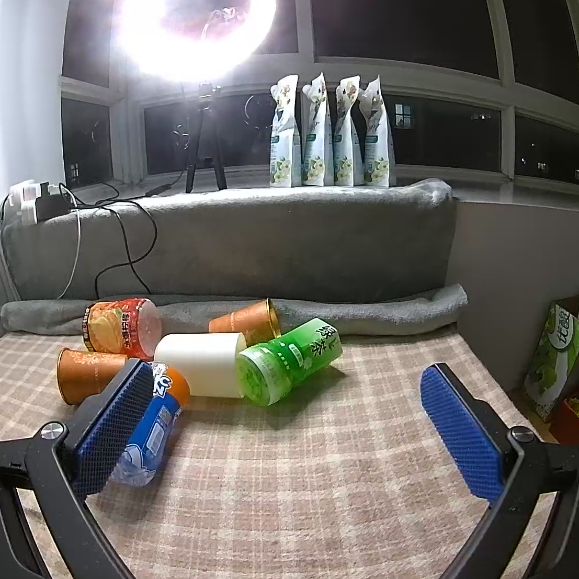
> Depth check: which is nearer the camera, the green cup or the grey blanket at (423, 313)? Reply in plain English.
The green cup is nearer.
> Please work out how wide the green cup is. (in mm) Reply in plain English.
Looks like 54mm.
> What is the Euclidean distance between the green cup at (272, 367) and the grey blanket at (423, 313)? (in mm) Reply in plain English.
Around 241mm, point to point.
